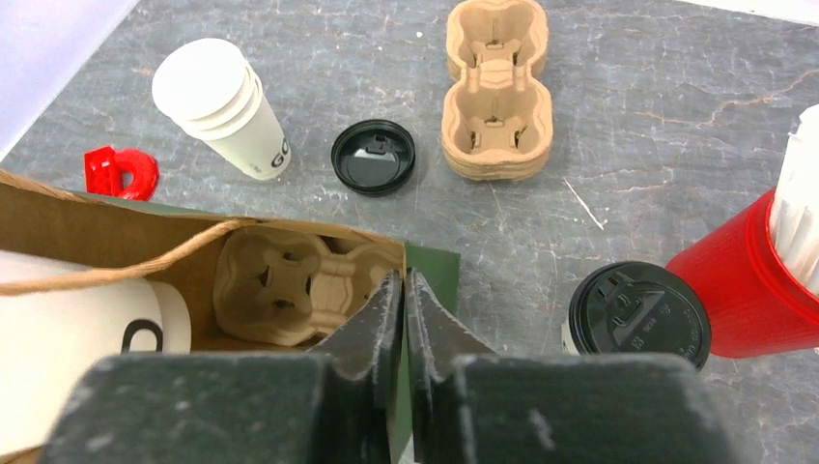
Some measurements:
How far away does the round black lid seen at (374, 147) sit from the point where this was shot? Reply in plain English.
Approximately 47.6cm.
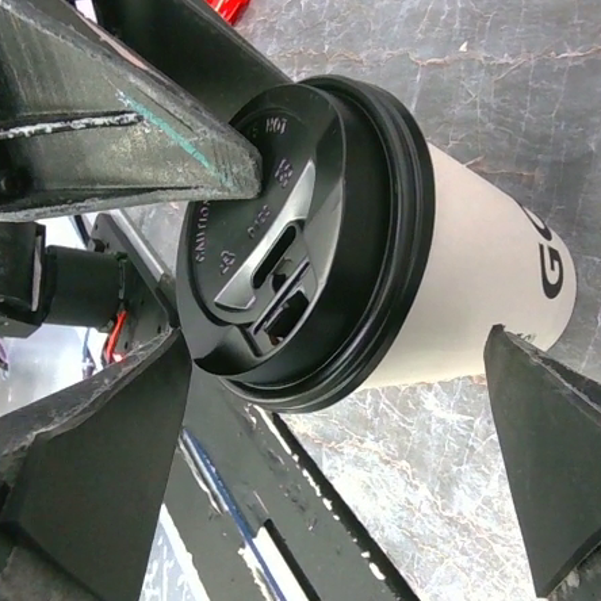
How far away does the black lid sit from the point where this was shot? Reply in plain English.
Approximately 13.5cm.
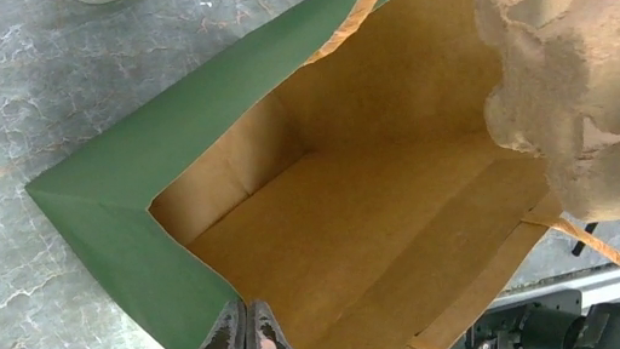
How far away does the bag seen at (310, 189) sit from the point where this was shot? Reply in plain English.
Approximately 37.4cm.
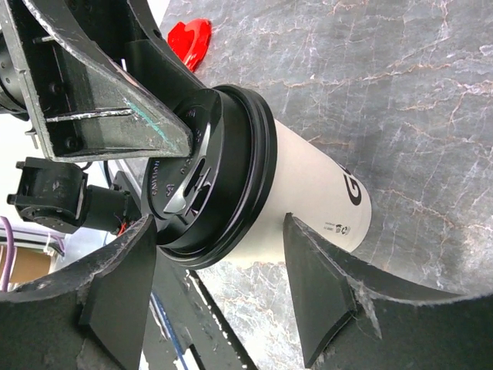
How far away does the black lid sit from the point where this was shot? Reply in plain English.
Approximately 13.4cm.
